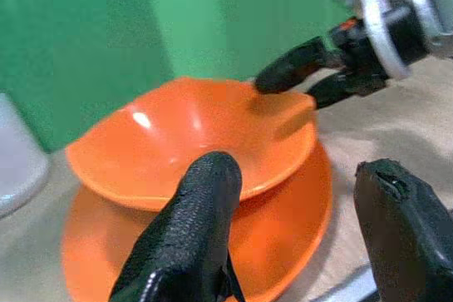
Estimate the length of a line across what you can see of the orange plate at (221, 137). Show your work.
Actual span ≈ 19.0 cm
Endpoints: (68, 158), (315, 125)
Span in the image = √((315 - 68)² + (158 - 125)²) = 249 px
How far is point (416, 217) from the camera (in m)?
0.067
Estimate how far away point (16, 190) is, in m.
0.319
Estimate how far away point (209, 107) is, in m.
0.346
